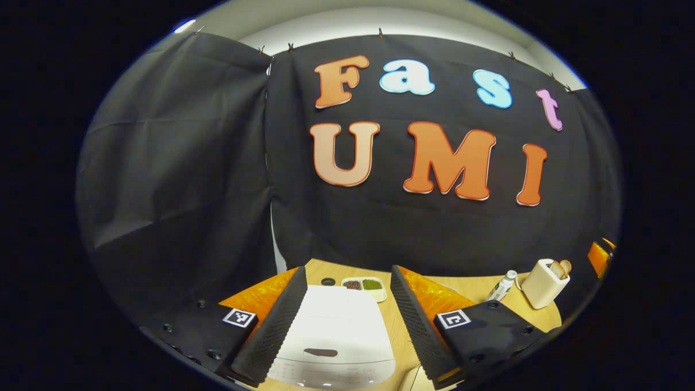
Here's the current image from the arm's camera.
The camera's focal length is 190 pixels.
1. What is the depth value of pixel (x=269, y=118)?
0.873 meters
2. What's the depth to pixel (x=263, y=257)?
0.978 meters
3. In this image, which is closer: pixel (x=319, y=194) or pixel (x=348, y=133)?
pixel (x=348, y=133)
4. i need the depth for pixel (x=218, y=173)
0.646 meters
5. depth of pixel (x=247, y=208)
0.845 meters
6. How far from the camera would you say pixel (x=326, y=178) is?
0.842 meters
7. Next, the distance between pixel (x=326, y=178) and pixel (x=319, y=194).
0.097 meters
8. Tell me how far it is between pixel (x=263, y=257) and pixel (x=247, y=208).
0.384 meters
